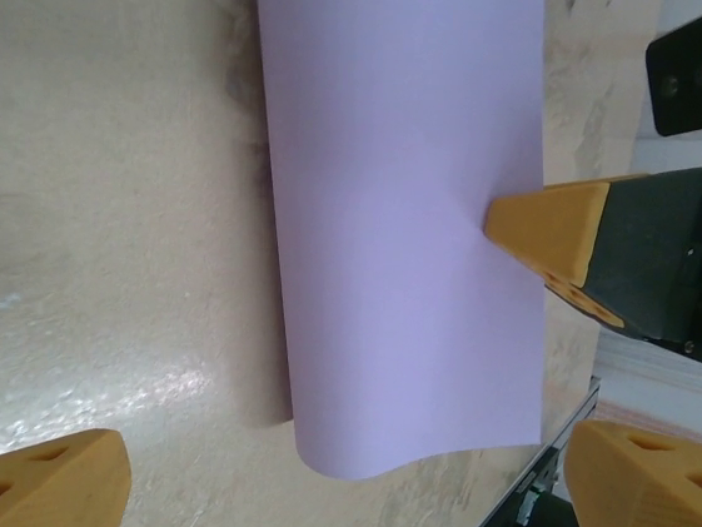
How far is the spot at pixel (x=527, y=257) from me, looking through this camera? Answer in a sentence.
From where the picture was taken, the spot at pixel (x=527, y=257) is about 174 mm away.

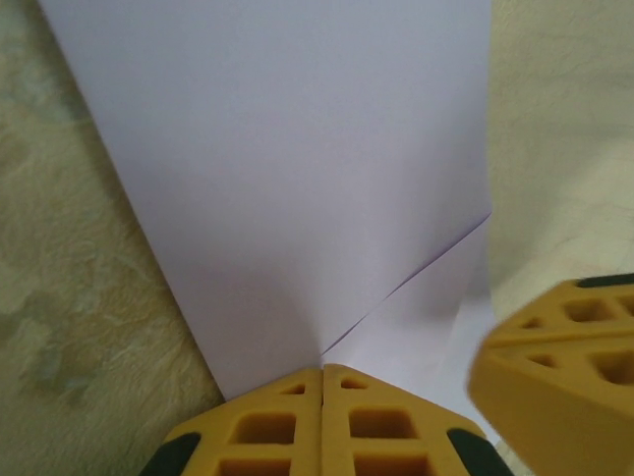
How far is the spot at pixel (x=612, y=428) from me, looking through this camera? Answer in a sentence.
From where the picture was taken, the spot at pixel (x=612, y=428) is about 74 mm away.

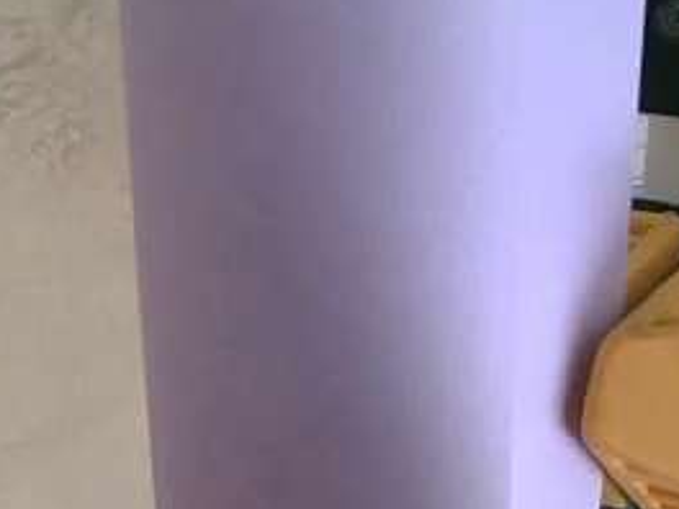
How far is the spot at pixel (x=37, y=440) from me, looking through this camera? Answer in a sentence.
From where the picture was taken, the spot at pixel (x=37, y=440) is about 382 mm away.

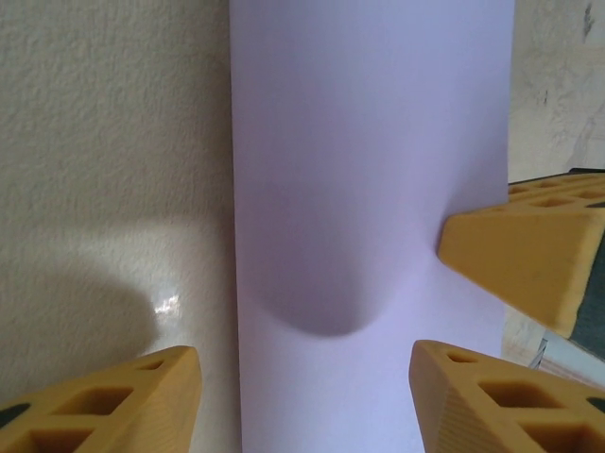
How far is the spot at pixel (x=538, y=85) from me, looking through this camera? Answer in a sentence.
From where the picture was taken, the spot at pixel (x=538, y=85) is about 215 mm away.

